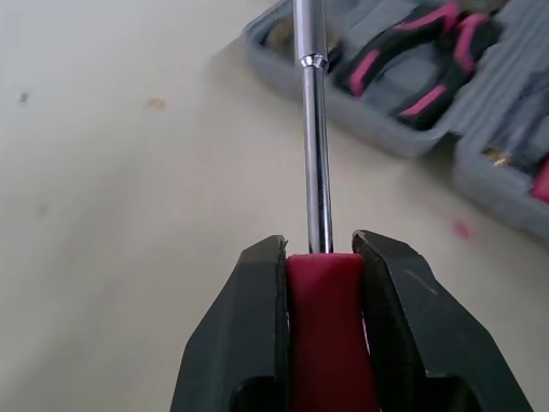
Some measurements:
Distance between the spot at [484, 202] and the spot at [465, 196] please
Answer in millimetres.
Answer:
13mm.
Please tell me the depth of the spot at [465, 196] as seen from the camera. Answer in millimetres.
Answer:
196mm.
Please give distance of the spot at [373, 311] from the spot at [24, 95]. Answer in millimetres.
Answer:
229mm.
